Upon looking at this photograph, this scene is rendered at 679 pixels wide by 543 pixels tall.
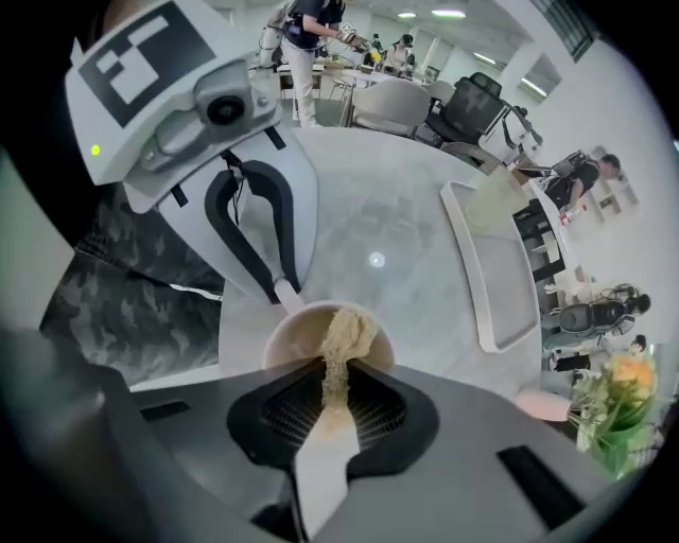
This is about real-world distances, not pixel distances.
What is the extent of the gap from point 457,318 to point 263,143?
11.65 inches

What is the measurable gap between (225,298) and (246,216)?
0.117m

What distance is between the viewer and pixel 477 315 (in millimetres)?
201

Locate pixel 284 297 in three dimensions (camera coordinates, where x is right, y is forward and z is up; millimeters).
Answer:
(-36, 103, -14)

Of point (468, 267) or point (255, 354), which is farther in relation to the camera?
point (468, 267)

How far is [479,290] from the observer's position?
7.88 inches

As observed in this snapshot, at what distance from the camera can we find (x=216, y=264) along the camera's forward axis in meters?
0.082

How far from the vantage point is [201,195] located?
69 mm

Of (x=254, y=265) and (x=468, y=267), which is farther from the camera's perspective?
(x=468, y=267)

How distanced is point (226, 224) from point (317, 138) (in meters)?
0.310

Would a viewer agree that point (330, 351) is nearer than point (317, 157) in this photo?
Yes

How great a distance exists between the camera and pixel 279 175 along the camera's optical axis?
84mm

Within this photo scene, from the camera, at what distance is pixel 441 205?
26.0 cm

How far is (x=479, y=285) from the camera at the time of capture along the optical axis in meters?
0.200

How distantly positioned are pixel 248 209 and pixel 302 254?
171 mm

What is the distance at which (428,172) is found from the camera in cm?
28.3

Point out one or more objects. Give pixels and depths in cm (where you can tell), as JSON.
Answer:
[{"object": "tan sponge", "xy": [347, 334], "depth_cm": 10.5}, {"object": "cup", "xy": [295, 332]}]

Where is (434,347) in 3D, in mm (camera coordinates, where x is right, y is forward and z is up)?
(130, 189, -97)
